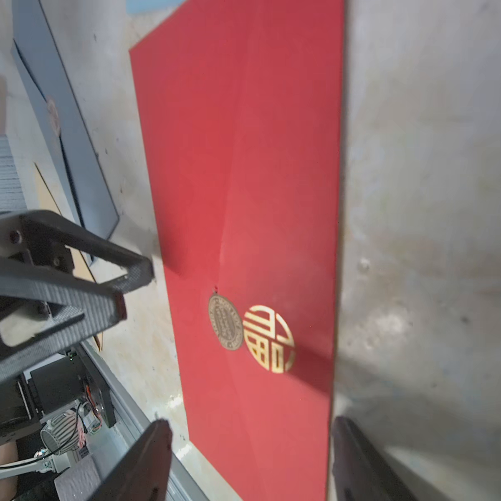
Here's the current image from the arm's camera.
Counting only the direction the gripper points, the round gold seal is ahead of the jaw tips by 4 centimetres.
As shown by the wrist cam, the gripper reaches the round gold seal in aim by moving up.
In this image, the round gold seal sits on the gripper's left.
